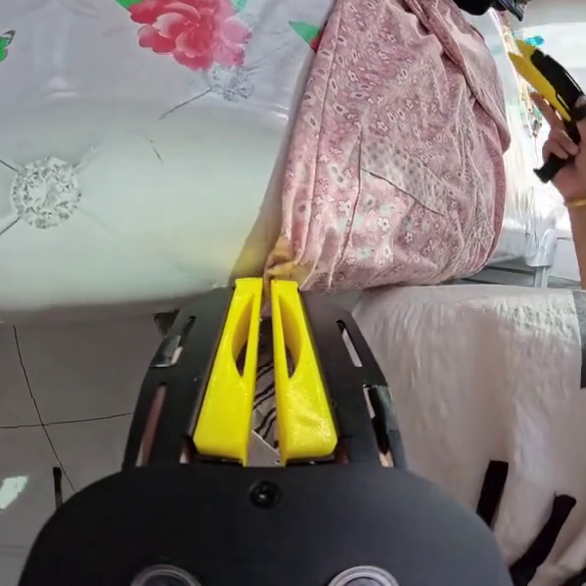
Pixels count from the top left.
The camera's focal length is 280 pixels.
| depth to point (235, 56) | 6.2 inches |
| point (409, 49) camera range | 10.2 inches |
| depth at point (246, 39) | 6.3 inches |
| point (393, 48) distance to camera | 9.7 inches |
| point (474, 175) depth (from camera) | 15.7 inches |
